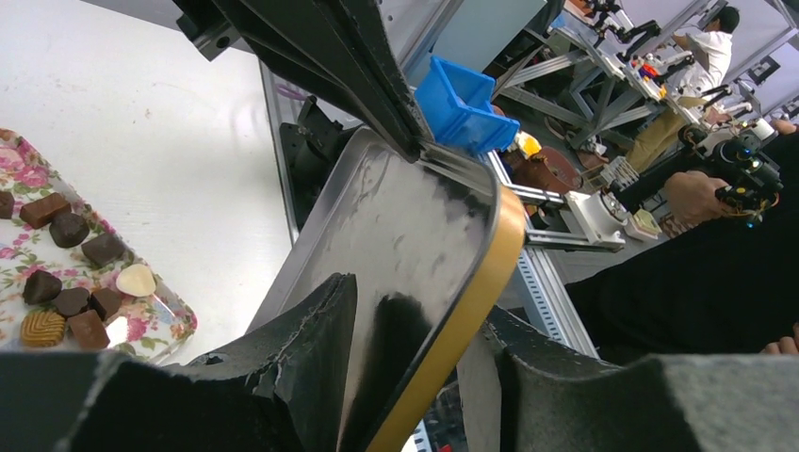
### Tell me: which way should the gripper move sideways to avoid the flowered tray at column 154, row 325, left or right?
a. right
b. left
a

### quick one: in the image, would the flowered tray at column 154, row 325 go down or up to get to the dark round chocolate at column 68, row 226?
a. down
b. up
b

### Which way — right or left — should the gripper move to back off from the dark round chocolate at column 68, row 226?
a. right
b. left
a

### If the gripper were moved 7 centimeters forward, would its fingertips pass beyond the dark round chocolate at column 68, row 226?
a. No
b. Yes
a

